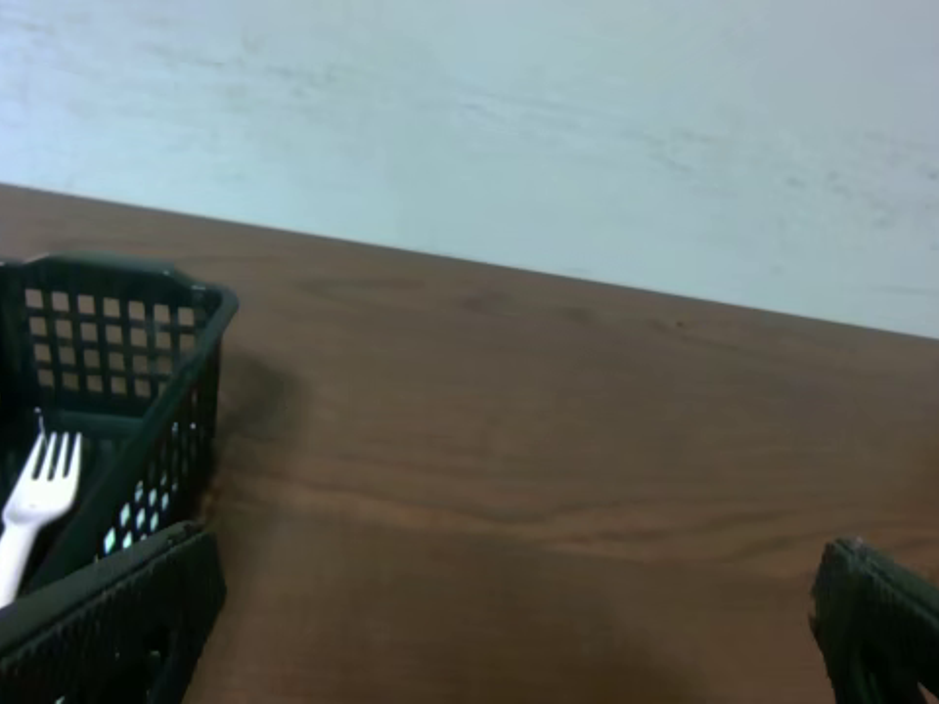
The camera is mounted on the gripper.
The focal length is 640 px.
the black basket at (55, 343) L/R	left
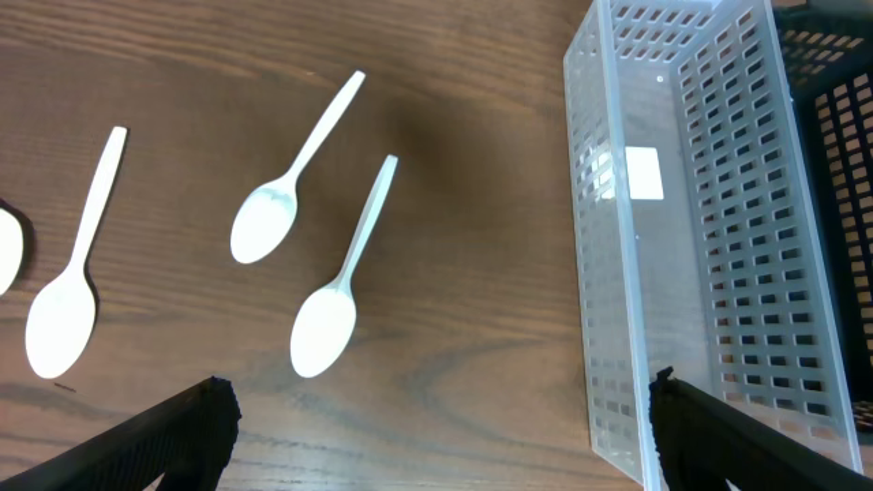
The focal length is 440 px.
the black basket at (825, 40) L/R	right
